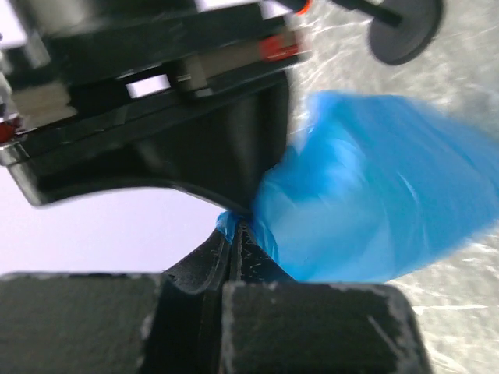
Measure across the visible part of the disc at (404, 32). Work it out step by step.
Physical span: about 9.9 cm
Edge pixels: (369, 32), (436, 32)
Span in the image = 436 - 369 = 67 px
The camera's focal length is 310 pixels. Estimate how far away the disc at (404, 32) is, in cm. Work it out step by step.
Depth = focal length * physical span / span in the image = 310 * 9.9 / 67 = 45.8 cm
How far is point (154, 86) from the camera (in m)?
0.09
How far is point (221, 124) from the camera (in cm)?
11.5
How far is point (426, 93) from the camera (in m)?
0.41
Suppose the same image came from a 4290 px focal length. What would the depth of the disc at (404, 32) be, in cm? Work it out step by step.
Depth = focal length * physical span / span in the image = 4290 * 9.9 / 67 = 633.9 cm
